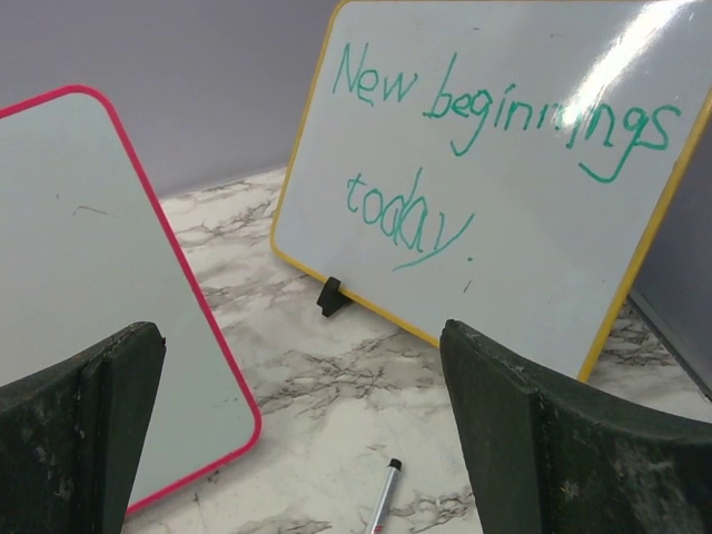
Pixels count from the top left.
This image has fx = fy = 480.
Comparing how far the board @ column 198, row 406 and point column 651, row 306 are from the camera, the farther is point column 651, row 306.
The 3D distance between point column 533, row 36 and the board @ column 198, row 406 comes to 37 cm.
The depth of point column 104, row 406 is 10 cm.
Comparing point column 691, row 198 with point column 149, row 82, the object at greater depth is point column 149, row 82.
